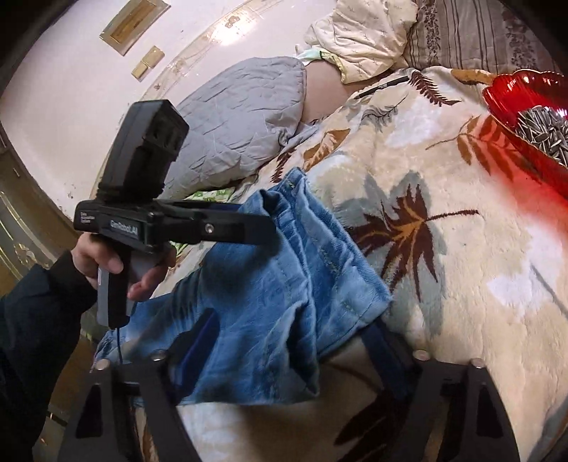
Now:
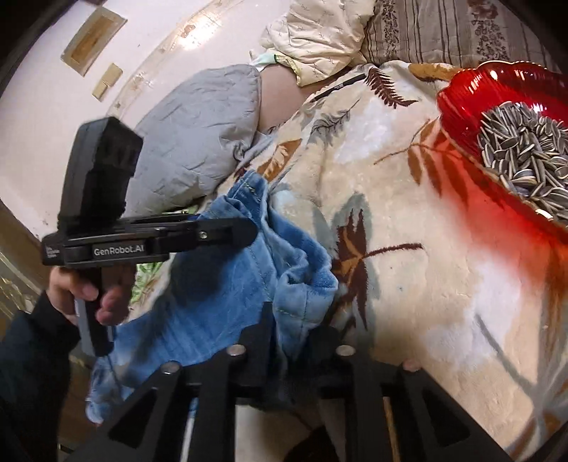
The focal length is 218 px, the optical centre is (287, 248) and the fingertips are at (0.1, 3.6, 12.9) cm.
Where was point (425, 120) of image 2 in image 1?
[469, 116]
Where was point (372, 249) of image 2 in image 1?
[433, 214]
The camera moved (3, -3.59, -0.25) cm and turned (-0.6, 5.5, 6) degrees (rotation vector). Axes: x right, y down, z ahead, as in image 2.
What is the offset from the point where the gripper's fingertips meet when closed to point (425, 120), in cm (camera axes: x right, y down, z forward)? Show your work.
Same point in image 1: (469, 116)
Lens distortion: too large to triangulate
Depth by eye ≈ 16.0 cm
Right of the camera ≈ 14.1 cm
Down from the camera ≈ -13.1 cm
Offset = (right, down, depth) − fingertips = (14.1, -13.1, 16.0) − (0.1, 3.6, 12.9) = (14.0, -16.7, 3.1) cm
Between the fingers? no
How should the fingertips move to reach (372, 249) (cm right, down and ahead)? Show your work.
Same point in image 1: (433, 214)
Lens distortion: too large to triangulate
Depth by eye ≈ 13.7 cm
Right of the camera ≈ 5.7 cm
Down from the camera ≈ 0.0 cm
Offset = (right, down, depth) − fingertips = (5.7, 0.0, 13.7) − (0.1, 3.6, 12.9) = (5.6, -3.6, 0.8) cm
Between the fingers? no
